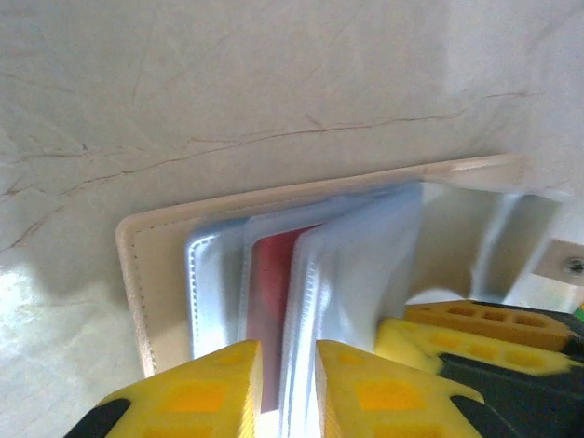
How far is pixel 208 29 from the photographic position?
0.080 meters

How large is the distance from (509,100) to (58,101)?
0.151 m

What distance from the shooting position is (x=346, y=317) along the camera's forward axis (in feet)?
0.385

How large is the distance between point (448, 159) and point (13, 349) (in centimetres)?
14.8

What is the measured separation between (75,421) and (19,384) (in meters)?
0.022

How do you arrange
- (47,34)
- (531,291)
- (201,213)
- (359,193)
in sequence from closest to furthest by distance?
1. (47,34)
2. (201,213)
3. (359,193)
4. (531,291)

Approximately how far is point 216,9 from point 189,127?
0.086 feet

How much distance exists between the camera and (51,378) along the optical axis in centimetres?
9.5

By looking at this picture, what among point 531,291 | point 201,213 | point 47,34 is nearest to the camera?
point 47,34

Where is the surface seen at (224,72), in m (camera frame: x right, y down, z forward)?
(-0.016, -0.034, 0.085)

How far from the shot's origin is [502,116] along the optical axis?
0.477 ft

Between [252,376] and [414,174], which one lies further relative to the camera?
[414,174]

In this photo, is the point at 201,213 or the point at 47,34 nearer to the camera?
the point at 47,34

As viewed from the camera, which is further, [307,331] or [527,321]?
[527,321]

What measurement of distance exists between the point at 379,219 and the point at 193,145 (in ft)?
0.201

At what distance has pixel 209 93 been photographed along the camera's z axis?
0.086 meters

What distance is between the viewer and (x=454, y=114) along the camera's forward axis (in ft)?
0.430

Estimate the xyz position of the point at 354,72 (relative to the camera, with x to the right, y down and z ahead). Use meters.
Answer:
(0.018, -0.041, 0.103)

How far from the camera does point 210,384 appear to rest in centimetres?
6.9

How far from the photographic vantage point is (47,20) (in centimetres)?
6.6

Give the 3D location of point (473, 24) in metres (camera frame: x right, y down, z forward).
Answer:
(0.058, -0.062, 0.118)

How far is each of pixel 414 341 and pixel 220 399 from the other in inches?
3.22

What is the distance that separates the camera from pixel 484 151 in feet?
0.488
